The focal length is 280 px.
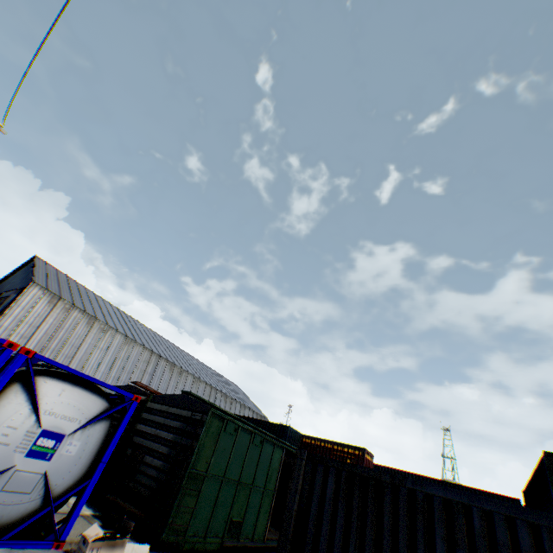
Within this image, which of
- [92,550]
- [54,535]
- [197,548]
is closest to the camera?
[92,550]

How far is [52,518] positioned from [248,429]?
579 cm

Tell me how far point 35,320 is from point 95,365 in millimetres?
7643

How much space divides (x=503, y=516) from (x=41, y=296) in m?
36.6

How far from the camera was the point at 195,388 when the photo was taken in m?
43.0

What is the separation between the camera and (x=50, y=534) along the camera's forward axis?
5.62 m

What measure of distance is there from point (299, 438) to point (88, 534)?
2191cm

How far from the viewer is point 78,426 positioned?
618 centimetres

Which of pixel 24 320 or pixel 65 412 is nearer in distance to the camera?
pixel 65 412

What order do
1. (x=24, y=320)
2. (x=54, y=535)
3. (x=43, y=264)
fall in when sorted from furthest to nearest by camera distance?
(x=43, y=264)
(x=24, y=320)
(x=54, y=535)

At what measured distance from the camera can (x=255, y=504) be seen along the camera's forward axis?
1005 centimetres

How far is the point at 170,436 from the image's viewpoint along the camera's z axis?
8.87 meters

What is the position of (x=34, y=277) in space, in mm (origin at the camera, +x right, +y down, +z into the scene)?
(-25448, 136, 29031)

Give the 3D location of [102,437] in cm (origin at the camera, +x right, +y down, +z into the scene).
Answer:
(-421, 390, 668)

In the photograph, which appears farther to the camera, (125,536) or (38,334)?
(38,334)

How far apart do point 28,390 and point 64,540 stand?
3.22 meters

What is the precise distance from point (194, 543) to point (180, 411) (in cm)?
348

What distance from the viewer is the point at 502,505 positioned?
15.5ft

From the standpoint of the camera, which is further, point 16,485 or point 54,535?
point 54,535

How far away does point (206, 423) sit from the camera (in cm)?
855

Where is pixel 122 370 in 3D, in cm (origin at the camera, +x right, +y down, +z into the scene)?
(-1874, 1139, 3359)

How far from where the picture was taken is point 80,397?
251 inches

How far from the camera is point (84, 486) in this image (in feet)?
20.5
